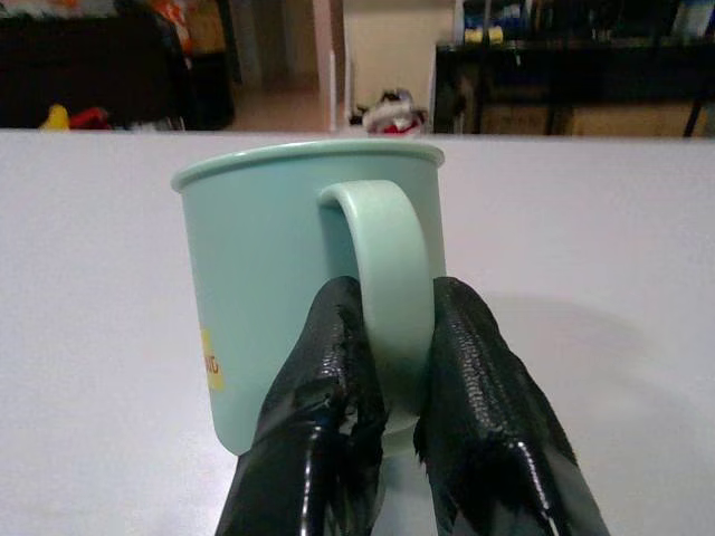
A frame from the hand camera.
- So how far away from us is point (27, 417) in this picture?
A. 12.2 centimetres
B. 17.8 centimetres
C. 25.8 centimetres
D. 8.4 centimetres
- B
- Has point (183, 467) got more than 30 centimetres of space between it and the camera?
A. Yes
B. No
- B
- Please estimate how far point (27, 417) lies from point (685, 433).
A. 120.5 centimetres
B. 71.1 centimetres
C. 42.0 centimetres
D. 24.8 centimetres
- D
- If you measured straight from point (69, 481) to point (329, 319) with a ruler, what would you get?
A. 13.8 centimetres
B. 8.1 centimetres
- A
